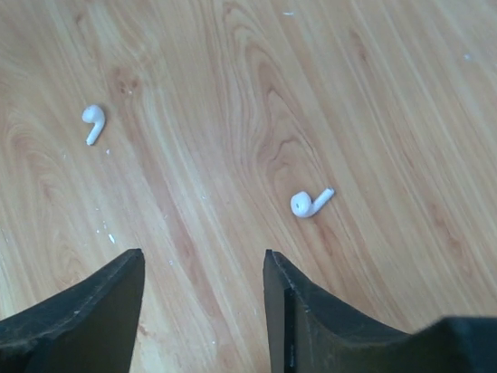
Would a 150 millimeters advance of the TCP along its approach vector fall short of the white earbud at (304,208)? (Y/N)
N
Does the white earbud at (304,208) appear on the right-hand side relative to the gripper? (Y/N)
Y
